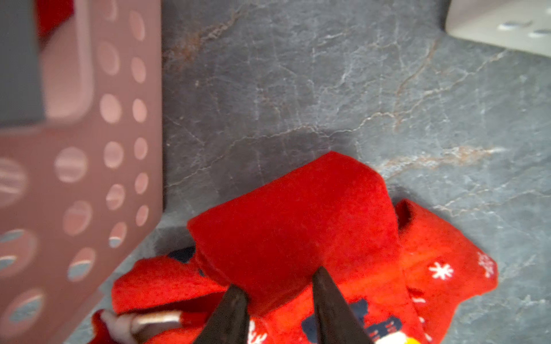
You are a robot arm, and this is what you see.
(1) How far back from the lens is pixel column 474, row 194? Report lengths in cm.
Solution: I'd estimate 12.0 centimeters.
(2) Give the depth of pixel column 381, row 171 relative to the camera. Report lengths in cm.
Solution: Approximately 11.5 centimeters.
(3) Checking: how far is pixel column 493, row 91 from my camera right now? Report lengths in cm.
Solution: The depth is 10.7 centimeters.
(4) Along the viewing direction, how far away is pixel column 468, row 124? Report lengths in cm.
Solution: The depth is 11.0 centimeters.
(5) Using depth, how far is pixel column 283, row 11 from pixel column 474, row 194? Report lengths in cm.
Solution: It comes to 15.0 centimeters.
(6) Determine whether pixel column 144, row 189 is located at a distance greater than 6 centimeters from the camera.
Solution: Yes
